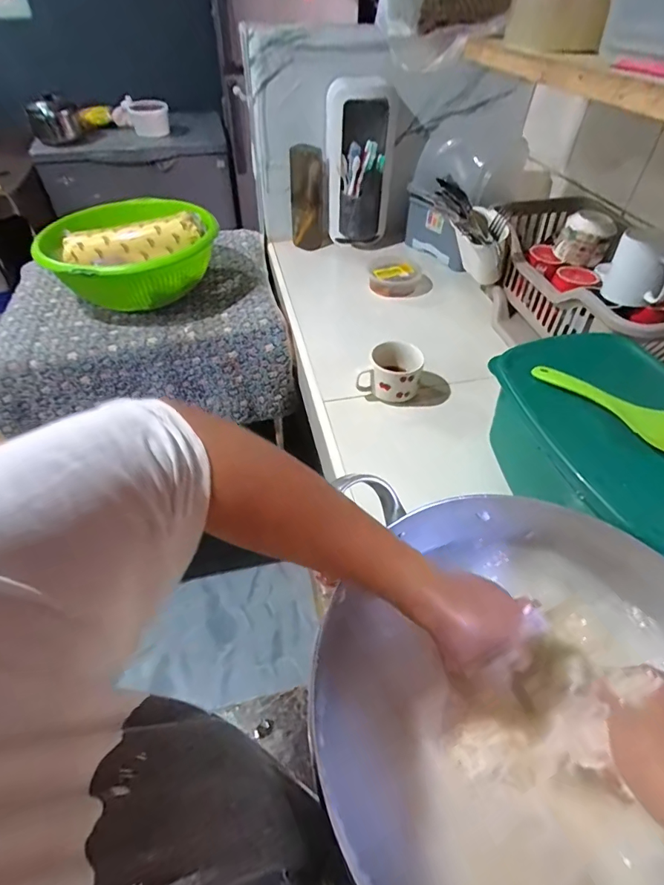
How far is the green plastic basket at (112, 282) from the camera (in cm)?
92.1
